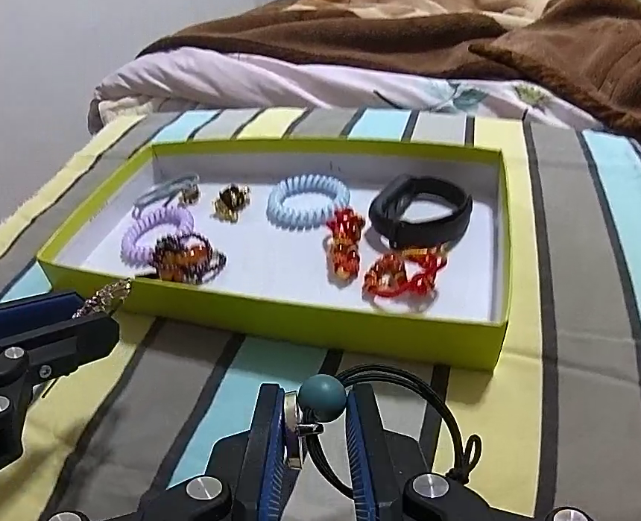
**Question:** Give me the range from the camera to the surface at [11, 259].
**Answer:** 32.2 centimetres

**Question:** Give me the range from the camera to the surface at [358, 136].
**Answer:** 37.1 centimetres

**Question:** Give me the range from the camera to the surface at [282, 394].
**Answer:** 11.3 centimetres

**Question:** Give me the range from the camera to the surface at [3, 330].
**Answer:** 14.5 centimetres

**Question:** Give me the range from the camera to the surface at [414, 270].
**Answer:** 24.9 centimetres

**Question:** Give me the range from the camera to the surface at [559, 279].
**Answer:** 23.2 centimetres

